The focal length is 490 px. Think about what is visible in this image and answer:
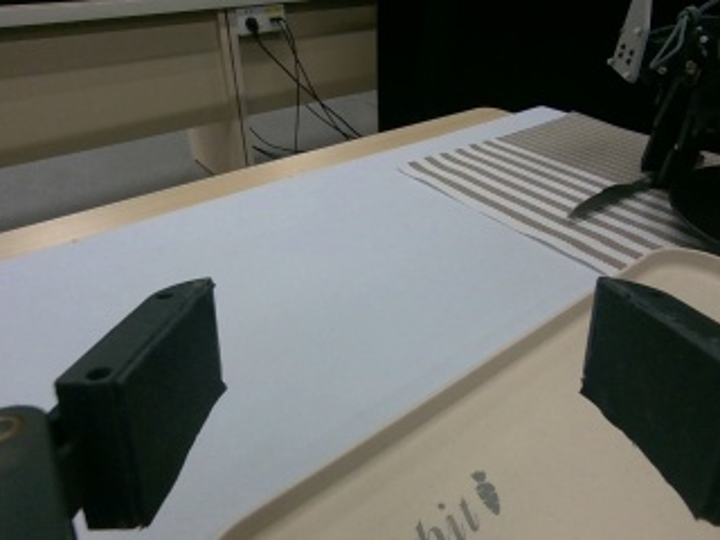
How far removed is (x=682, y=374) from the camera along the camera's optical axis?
74mm

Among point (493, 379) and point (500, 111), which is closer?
point (493, 379)

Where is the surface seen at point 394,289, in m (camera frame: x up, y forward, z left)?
(-0.013, 0.336, -0.024)

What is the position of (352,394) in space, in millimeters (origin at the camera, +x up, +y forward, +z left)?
(-66, 257, 4)

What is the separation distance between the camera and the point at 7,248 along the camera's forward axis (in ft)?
1.285

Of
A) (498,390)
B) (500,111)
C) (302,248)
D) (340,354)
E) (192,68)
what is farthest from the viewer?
(192,68)

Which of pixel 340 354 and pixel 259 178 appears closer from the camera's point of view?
pixel 340 354

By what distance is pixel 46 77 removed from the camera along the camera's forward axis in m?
1.088

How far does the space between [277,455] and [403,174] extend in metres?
0.340

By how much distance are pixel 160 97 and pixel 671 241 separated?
1181mm

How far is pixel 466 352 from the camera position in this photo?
28.5 centimetres

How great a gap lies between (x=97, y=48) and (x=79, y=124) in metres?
0.183

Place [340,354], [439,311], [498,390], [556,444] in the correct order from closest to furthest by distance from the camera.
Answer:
[556,444] → [498,390] → [340,354] → [439,311]

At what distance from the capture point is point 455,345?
289mm

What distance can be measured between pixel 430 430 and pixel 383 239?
189mm

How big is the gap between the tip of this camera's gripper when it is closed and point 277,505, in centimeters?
13.1

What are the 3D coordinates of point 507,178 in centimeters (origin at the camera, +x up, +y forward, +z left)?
(9.2, 49.3, -15.0)

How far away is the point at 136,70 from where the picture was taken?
115.7cm

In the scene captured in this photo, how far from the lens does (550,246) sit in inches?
15.19

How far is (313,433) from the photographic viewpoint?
237 mm

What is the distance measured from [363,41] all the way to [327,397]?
136.3 centimetres

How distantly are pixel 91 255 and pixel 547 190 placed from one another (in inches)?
15.99

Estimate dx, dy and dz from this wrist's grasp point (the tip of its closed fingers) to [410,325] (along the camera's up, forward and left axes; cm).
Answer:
(-2.8, 19.2, -2.1)

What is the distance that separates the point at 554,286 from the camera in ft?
1.115

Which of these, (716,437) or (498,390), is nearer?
(716,437)

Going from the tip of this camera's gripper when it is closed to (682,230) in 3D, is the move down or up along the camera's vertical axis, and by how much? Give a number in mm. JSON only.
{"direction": "up", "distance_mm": 40}

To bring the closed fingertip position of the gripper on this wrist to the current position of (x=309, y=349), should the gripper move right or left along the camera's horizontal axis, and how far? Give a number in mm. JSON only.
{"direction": "left", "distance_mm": 41}
